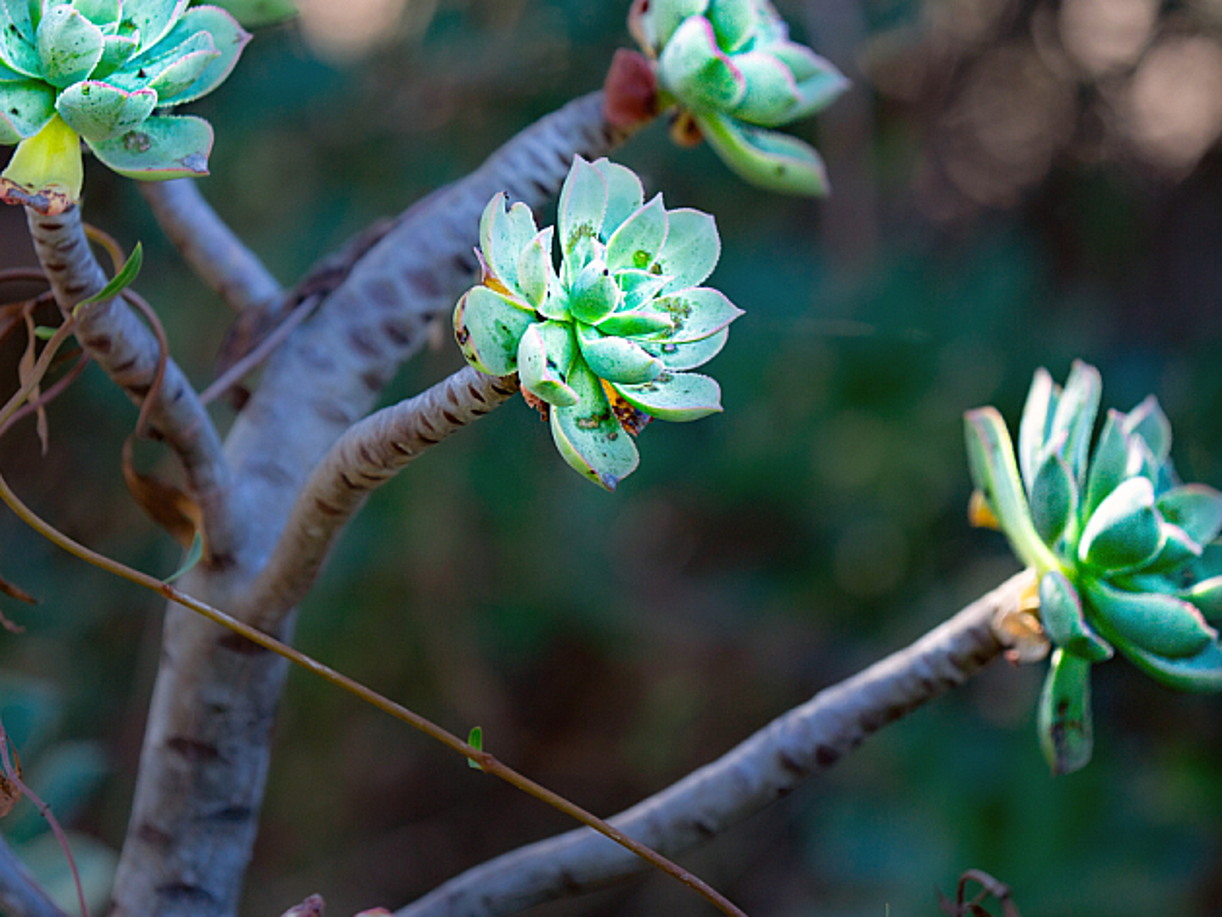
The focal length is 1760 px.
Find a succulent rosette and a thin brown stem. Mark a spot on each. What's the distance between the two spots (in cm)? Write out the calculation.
Succulent rosette: at (1110, 550), depth ≈ 30.6 cm
Thin brown stem: at (340, 680), depth ≈ 30.2 cm
Gap across the image ≈ 13.5 cm
Depth gap = 30.6 − 30.2 = 0.4 cm
Total distance = √(gap across the image² + depth gap²) = √(13.5² + 0.4²) = 13.5 cm
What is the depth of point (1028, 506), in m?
0.319
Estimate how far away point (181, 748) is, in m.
0.312
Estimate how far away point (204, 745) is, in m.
0.311
